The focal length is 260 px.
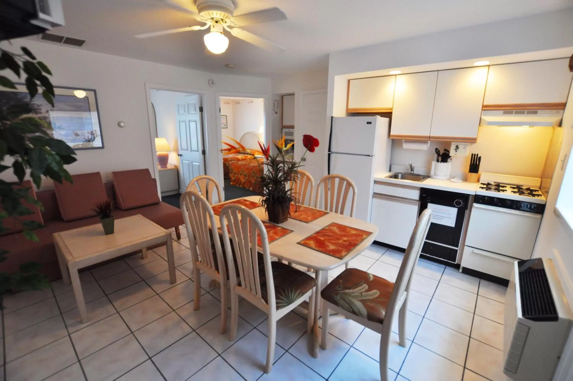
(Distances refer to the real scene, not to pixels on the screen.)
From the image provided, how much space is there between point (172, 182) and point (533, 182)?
212 inches

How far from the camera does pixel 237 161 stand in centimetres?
619

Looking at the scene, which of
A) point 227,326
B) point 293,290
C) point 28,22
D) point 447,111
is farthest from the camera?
point 447,111

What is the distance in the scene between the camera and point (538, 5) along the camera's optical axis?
188 centimetres

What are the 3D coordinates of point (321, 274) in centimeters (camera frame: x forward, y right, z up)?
(169, 23, -54)

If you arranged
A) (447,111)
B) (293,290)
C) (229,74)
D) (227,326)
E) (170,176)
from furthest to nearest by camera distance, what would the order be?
(170,176), (229,74), (447,111), (227,326), (293,290)

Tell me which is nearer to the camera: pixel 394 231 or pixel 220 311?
pixel 220 311

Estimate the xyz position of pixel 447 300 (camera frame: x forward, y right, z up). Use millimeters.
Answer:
(2236, 1377, -934)

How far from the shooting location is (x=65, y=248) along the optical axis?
2.05m

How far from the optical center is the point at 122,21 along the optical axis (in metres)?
2.18

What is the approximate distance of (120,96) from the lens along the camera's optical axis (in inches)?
131

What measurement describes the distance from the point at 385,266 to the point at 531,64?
221 cm

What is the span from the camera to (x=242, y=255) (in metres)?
1.53

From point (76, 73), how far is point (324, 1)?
2.88m

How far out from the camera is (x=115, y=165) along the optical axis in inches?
134

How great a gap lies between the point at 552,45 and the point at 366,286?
7.67ft

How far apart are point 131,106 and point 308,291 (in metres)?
3.29

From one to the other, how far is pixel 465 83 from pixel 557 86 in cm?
66

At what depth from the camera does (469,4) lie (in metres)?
1.88

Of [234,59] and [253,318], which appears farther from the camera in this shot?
[234,59]

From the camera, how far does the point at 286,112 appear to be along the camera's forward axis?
16.1ft

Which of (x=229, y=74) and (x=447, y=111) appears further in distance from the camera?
(x=229, y=74)

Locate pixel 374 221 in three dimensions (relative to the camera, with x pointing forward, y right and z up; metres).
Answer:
(3.12, 1.04, -0.37)
